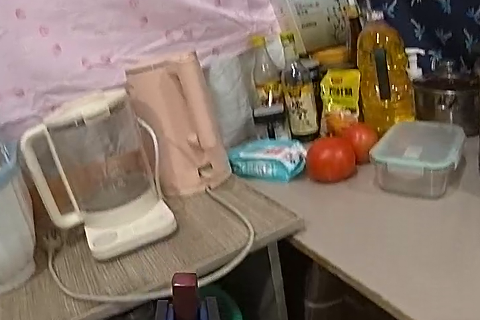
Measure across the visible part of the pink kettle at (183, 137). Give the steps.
Real span: about 23.6 cm
Opposite edges: (160, 63), (201, 192)
Span in pixels = sqrt((201 - 160)^2 + (192 - 63)^2) = 135 px
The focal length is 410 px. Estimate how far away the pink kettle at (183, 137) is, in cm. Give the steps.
Distance = focal length * real span / span in pixels = 410 * 23.6 / 135 = 71.7 cm
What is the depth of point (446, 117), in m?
0.699
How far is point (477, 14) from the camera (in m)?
0.662
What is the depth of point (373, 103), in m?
0.727
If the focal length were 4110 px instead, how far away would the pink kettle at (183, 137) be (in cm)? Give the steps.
Distance = focal length * real span / span in pixels = 4110 * 23.6 / 135 = 718.5 cm
